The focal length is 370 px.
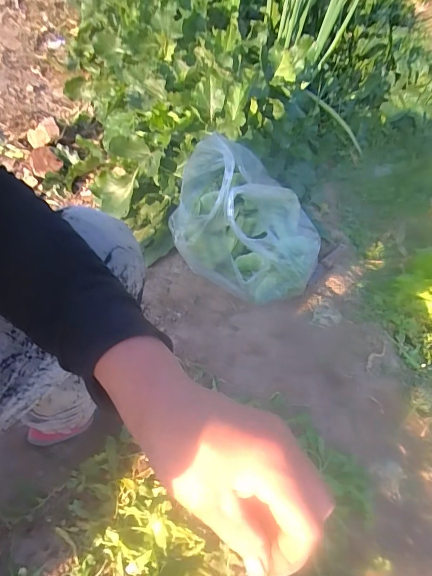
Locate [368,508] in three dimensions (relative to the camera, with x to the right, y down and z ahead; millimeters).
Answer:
(244, 352, 568)

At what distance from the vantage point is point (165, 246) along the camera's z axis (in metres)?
0.86

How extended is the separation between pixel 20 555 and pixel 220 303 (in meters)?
0.54

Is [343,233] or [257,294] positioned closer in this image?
[257,294]

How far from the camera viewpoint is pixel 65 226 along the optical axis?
0.30 m

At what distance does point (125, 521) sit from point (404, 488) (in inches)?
18.92

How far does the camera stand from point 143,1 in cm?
119.3

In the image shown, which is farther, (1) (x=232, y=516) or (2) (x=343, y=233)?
(2) (x=343, y=233)

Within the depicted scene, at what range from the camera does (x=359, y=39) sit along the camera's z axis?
1.46 meters

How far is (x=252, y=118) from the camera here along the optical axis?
81.6 cm

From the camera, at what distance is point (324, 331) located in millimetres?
795

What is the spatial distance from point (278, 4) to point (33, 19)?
0.93 metres

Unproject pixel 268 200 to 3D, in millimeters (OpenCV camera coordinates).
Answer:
(99, -162, 718)

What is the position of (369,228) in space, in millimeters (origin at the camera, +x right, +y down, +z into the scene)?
(461, -175, 1131)

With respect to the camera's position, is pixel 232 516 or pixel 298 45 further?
pixel 298 45

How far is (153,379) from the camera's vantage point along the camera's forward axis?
22.1cm

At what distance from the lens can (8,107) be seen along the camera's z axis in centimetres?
119.1

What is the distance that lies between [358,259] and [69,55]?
3.988 ft

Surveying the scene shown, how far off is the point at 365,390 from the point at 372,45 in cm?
138.2

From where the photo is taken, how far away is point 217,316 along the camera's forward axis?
0.77 meters

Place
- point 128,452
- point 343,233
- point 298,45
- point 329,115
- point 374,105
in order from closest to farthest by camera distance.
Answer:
1. point 128,452
2. point 298,45
3. point 343,233
4. point 329,115
5. point 374,105

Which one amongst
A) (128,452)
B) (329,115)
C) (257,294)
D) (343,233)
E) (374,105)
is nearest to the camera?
(128,452)

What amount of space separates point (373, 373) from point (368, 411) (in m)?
0.09
